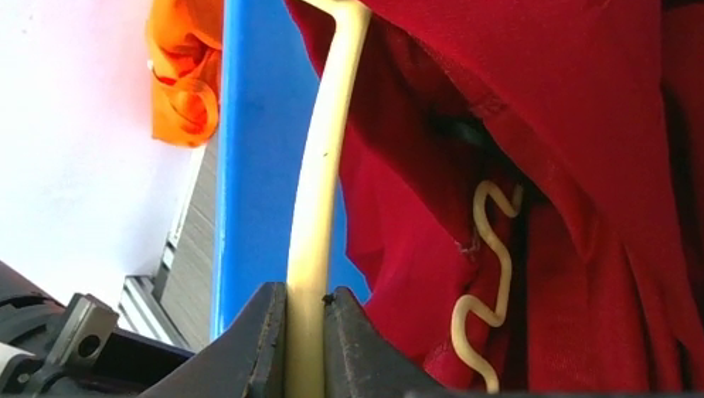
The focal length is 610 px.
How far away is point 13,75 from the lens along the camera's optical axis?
0.591 meters

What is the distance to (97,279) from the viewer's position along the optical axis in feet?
2.508

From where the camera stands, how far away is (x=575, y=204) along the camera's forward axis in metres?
0.191

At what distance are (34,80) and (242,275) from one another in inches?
14.26

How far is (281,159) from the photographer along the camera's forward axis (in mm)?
418

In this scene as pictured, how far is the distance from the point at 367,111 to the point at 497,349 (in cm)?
10.8

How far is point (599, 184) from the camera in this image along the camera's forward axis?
177 mm

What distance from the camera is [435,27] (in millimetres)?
159

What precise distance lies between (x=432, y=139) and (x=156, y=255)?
0.639m

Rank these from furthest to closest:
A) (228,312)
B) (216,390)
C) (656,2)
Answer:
(228,312) > (656,2) > (216,390)

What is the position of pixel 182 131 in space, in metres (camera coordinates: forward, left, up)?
(0.650, 0.183, 0.073)

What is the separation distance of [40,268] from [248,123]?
1.473ft

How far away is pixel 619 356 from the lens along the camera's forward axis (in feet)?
0.667

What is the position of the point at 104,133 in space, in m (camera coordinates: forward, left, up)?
(0.677, 0.280, 0.073)

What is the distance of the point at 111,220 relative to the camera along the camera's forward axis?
73.6 centimetres

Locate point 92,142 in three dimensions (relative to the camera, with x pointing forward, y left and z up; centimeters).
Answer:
(67.4, 29.2, 6.4)

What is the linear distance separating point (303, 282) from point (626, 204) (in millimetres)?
105

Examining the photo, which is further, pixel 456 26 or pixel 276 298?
pixel 456 26

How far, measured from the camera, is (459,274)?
0.755 feet

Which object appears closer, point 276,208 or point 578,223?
point 578,223

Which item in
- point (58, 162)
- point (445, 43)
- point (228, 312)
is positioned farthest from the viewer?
point (58, 162)

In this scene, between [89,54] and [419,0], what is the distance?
55.9 centimetres

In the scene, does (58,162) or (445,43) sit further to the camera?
(58,162)
